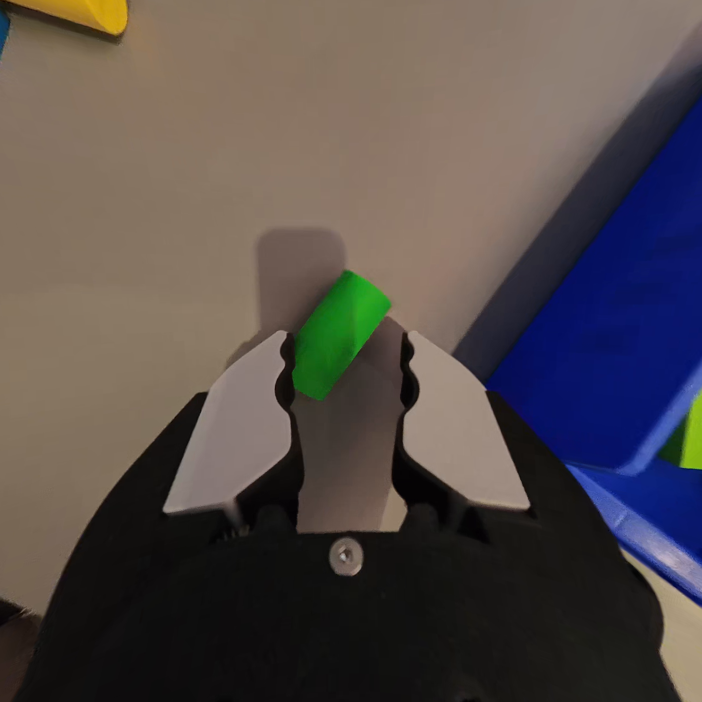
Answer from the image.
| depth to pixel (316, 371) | 0.141 meters. |
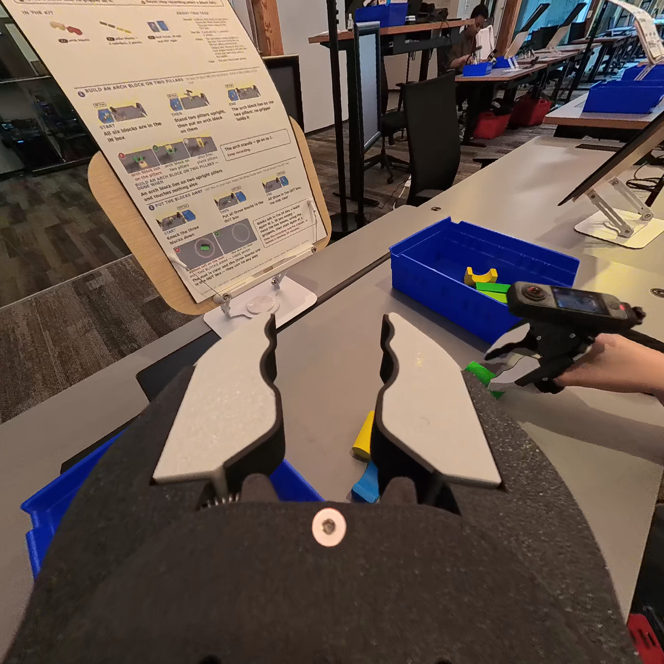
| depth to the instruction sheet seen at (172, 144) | 0.380 meters. |
